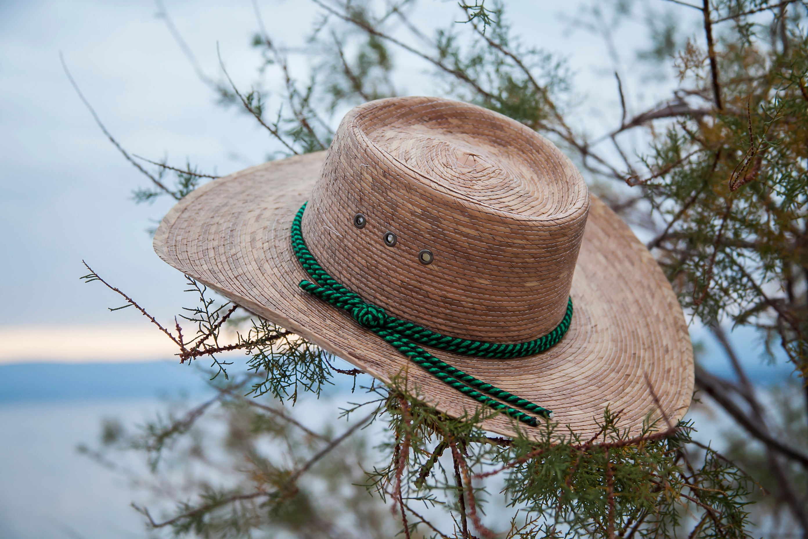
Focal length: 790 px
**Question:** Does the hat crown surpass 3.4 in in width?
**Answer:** yes

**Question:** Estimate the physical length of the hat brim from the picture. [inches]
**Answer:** 15.2 in

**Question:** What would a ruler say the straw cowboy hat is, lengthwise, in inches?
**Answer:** 13.2 in

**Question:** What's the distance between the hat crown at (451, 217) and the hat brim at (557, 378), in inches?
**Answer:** 5.8 in

